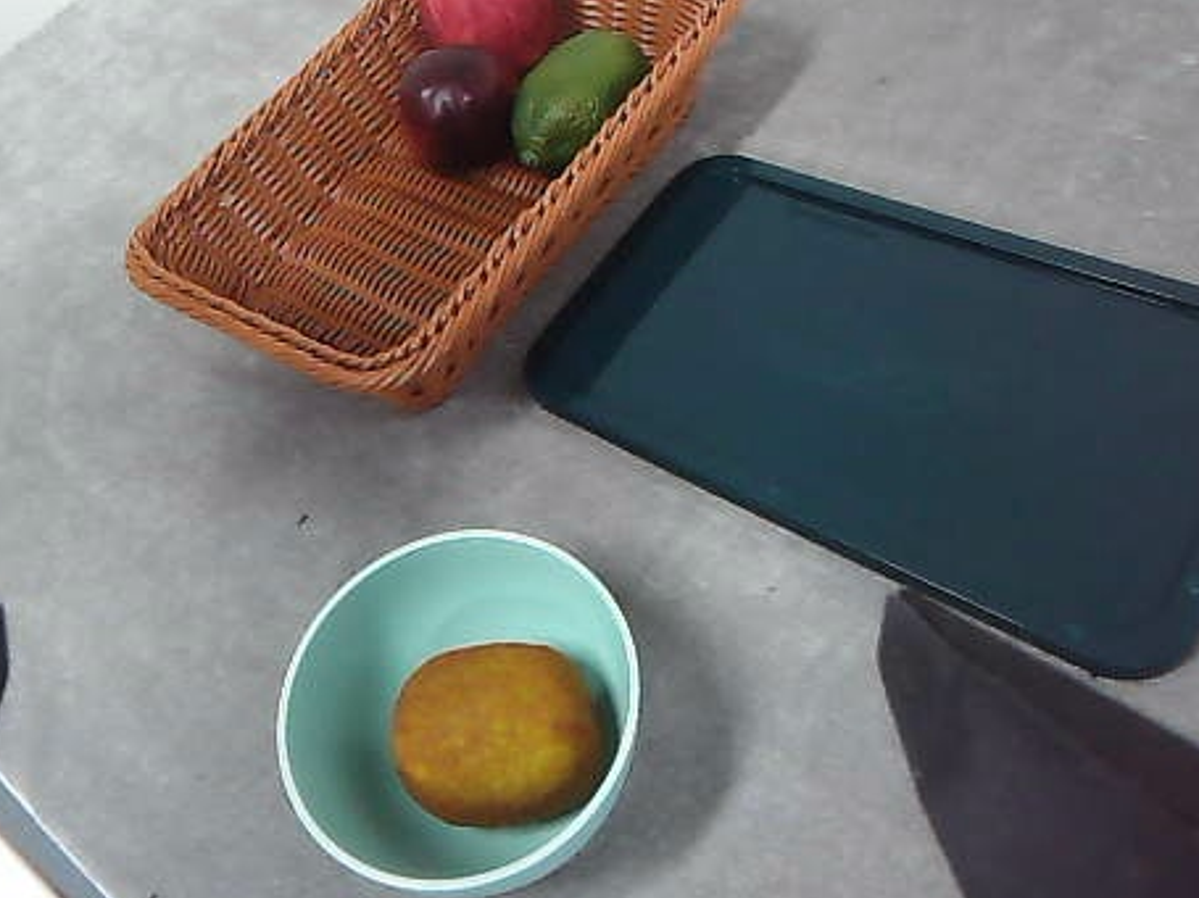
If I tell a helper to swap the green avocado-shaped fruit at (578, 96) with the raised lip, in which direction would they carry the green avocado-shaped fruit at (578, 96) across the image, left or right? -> right
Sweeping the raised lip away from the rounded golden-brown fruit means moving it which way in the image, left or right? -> right
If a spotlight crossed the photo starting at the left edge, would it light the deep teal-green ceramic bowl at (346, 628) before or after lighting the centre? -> before
